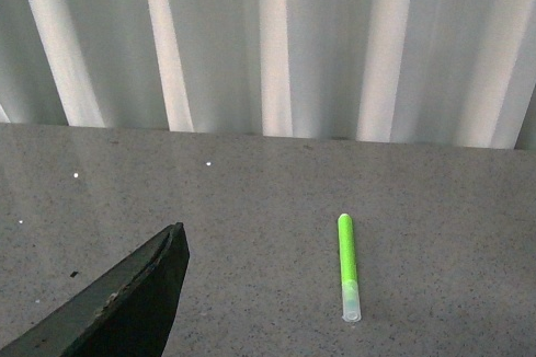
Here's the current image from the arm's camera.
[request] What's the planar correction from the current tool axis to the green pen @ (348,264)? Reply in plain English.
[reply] The in-plane displacement from the gripper axis to the green pen @ (348,264) amounts to 0.020 m to the right and 0.249 m down.
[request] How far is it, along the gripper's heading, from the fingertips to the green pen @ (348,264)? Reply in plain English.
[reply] The remaining forward travel before the fingers are even with the green pen @ (348,264) is 0.246 m.
